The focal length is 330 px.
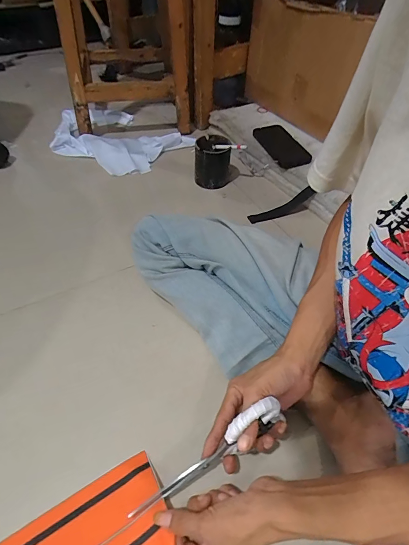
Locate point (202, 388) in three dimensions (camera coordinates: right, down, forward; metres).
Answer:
(-0.003, 0.163, 0.464)

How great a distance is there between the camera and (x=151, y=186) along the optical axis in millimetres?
774

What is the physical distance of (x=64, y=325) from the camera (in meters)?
0.527

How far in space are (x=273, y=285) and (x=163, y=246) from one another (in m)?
0.174

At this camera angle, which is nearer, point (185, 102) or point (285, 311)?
point (285, 311)

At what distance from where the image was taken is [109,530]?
359 mm

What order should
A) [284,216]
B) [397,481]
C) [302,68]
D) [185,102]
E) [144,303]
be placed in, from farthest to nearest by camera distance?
[185,102] > [302,68] > [284,216] > [144,303] > [397,481]

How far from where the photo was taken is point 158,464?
407 mm

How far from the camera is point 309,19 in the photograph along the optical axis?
720 mm

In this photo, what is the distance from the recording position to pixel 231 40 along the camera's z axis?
1038 millimetres

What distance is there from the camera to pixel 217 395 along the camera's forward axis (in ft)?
1.502

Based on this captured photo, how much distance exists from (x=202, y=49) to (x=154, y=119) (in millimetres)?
235

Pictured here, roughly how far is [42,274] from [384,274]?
20.94 inches

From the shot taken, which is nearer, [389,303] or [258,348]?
[389,303]

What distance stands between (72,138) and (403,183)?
81.1 cm

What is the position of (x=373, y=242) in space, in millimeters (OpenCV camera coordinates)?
(150, -27, 291)

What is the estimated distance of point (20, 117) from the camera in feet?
3.183

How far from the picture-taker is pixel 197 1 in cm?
80.0

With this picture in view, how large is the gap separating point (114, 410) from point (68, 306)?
0.197 metres

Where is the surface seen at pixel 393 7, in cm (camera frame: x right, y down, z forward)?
(15.0, -21.0, 26.0)

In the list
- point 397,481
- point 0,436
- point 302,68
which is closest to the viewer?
point 397,481

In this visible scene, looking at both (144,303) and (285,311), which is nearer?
(285,311)

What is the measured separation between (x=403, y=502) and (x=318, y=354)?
0.160 m
